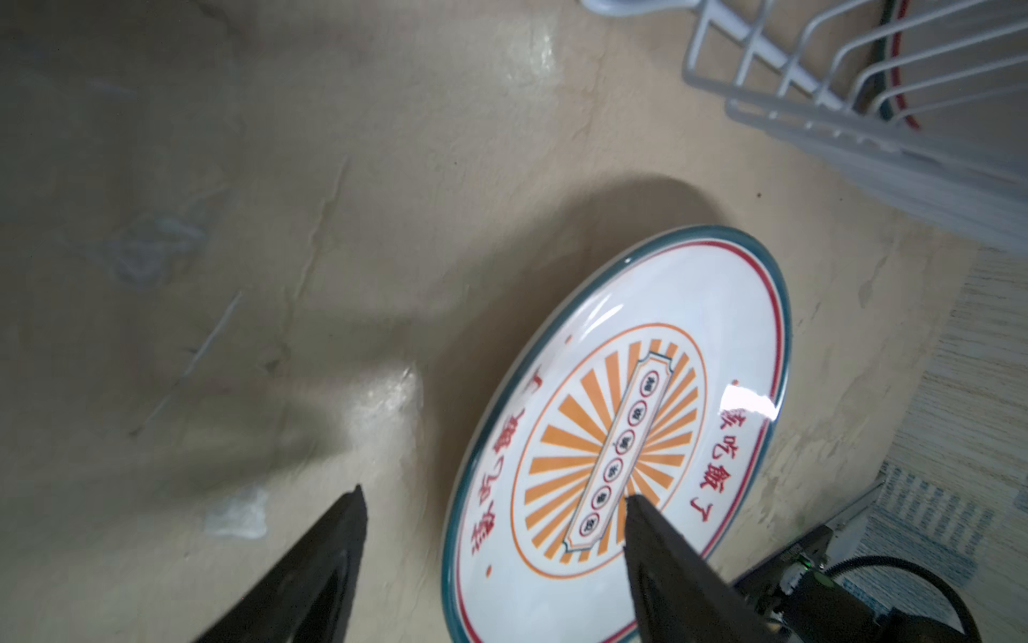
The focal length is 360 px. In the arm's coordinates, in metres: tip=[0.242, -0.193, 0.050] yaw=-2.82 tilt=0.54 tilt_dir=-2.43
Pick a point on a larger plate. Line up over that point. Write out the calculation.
Larger plate: pixel (637, 400)
Where the gripper would land: (464, 478)
Offset right in the image ≈ 0.090 m
Offset up in the image ≈ -0.005 m (measured in the arm's xy plane; from this camera angle, the point appears above the landing spot)
Image right, in the arm's axes = (cos(yaw), sin(yaw)) = (cos(-2.82), sin(-2.82)) = (-0.949, -0.316)
Image up, in the arm's axes = (-sin(yaw), cos(yaw)) = (0.316, -0.949)
Move = offset right × image right + offset up × image up = 0.090 × (-0.949, -0.316) + (-0.005) × (0.316, -0.949) = (-0.087, -0.024) m
New position = tip + move = (0.242, -0.193) + (-0.087, -0.024) = (0.155, -0.217) m
Length of the move = √((-0.087)² + (-0.024)²) = 0.090 m
Lined up already (within 0.02 m)? 0.090 ≥ 0.02, so no
